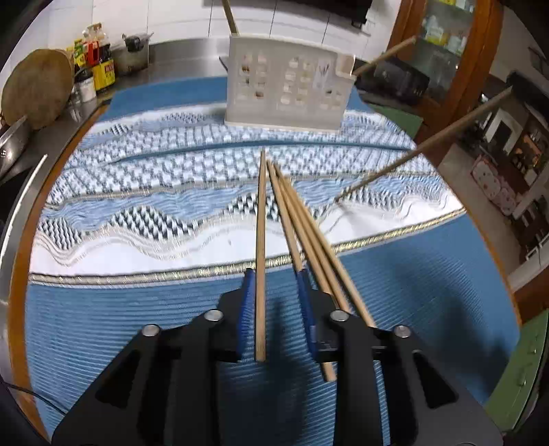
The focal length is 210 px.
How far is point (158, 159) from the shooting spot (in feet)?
0.74

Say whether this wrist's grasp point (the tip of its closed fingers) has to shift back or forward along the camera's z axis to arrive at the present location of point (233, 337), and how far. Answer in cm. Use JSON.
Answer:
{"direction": "back", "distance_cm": 6.0}

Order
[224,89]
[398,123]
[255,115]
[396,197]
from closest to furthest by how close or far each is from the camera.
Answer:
[396,197], [255,115], [224,89], [398,123]

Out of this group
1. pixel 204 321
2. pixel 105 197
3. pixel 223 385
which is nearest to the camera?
pixel 204 321

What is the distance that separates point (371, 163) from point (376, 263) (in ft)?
0.57

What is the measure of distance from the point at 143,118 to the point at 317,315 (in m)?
0.40

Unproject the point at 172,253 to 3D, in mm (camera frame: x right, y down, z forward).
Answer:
(-88, 27, 163)

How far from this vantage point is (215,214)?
195 mm

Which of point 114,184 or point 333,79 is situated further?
point 333,79

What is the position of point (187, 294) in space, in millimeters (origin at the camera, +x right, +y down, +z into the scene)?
(-69, 56, 146)

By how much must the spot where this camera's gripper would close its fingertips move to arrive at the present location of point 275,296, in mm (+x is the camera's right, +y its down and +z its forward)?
(0, 23, 28)

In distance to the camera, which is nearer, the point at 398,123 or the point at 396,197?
the point at 396,197

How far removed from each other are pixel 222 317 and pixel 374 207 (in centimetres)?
22.2

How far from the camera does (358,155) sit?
0.991 feet

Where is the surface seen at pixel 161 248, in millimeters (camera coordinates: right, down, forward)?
(-100, 23, 164)

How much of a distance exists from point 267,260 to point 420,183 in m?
0.30

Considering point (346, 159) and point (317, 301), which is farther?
point (346, 159)

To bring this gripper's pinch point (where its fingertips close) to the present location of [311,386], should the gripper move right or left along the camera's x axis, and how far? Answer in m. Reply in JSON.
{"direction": "right", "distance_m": 0.026}

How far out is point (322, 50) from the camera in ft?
0.68

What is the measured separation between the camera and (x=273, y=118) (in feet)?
0.96

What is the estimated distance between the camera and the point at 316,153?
0.28 metres

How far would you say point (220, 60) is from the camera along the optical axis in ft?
2.47

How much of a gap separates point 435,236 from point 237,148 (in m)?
0.30

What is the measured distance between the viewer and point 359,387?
42mm

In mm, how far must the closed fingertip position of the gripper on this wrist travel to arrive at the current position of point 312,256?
57

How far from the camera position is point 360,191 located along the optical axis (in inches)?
9.91

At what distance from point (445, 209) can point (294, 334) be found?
32.2 centimetres
